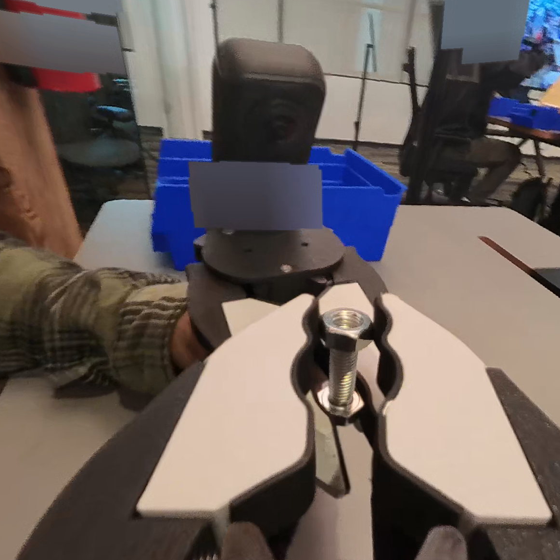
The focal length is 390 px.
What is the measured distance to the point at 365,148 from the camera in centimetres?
509.6

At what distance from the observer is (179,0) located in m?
4.170

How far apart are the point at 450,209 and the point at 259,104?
2.216 feet

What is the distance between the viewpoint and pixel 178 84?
4.473m

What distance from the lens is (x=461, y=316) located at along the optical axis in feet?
1.359

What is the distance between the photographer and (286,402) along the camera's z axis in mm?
81

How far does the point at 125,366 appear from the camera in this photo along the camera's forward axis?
0.280 m

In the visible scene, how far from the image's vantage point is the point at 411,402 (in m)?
0.077

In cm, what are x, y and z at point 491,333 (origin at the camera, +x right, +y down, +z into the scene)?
(22.9, 6.0, 38.4)

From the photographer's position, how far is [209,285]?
0.619ft

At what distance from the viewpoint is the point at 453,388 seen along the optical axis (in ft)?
0.262

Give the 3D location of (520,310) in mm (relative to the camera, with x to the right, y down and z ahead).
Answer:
(291, 38, 426)

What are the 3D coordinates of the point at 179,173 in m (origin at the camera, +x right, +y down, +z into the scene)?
(-0.138, -0.146, 0.622)
